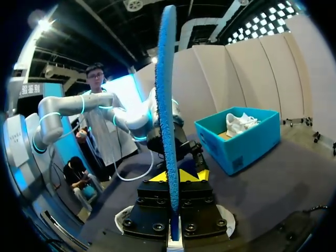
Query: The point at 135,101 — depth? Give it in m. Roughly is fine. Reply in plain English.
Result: In this image, the depth of the point at 135,101 is roughly 1.76 metres.
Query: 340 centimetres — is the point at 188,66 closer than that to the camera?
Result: yes
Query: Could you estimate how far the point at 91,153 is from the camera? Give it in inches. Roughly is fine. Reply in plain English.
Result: The distance from the camera to the point at 91,153 is 81 inches.
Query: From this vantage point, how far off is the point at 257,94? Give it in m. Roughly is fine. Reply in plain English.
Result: The point at 257,94 sits 1.66 metres from the camera.
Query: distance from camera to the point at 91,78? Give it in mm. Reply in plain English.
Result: The point at 91,78 has a depth from the camera of 737 millimetres.
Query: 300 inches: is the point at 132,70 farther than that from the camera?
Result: no
